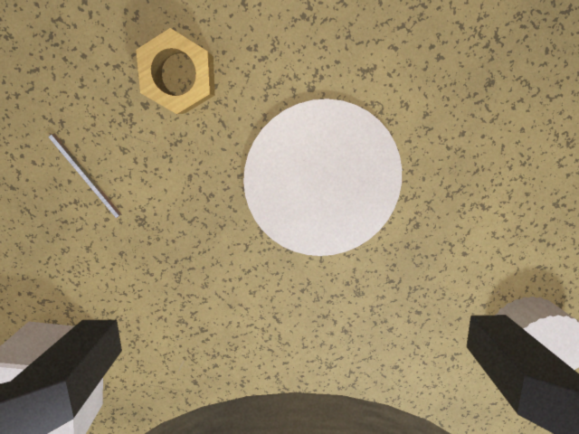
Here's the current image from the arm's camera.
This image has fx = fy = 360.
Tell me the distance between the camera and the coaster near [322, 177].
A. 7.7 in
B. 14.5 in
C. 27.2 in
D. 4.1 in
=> A.
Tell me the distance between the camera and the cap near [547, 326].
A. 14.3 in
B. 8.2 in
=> B.
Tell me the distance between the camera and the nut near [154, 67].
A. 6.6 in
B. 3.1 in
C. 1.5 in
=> A.
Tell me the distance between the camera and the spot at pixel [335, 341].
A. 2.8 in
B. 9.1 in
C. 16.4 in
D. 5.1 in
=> B.
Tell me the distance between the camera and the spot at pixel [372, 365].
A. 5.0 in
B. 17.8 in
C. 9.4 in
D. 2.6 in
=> C.
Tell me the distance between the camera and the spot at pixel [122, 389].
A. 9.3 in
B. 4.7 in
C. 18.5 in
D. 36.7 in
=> A.
